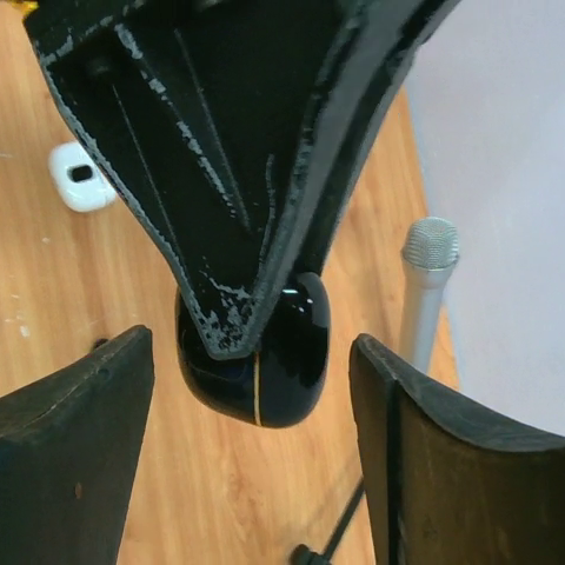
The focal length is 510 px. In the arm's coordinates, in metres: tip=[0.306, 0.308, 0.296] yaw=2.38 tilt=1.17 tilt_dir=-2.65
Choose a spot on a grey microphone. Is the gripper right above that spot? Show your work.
Grey microphone: pixel (430, 253)
Where the gripper would land: (36, 361)
Error right in the picture ≈ 0.271 m
Error up in the picture ≈ 0.091 m
Picture right, in the arm's axes = (cos(yaw), sin(yaw)) = (cos(2.38), sin(2.38)) = (-0.724, 0.690)
Picture up, in the arm's axes = (-sin(yaw), cos(yaw)) = (-0.690, -0.724)
Move = error right * picture right + error up * picture up = 0.271 * (-0.724, 0.690) + 0.091 * (-0.690, -0.724) = (-0.259, 0.121) m
Target = tip + move = (0.306, 0.308) + (-0.259, 0.121) = (0.047, 0.429) m
Distance to move = sqrt((-0.259)^2 + 0.121^2) = 0.286 m
Lined up (within 0.02 m)? 0.286 >= 0.02, so no
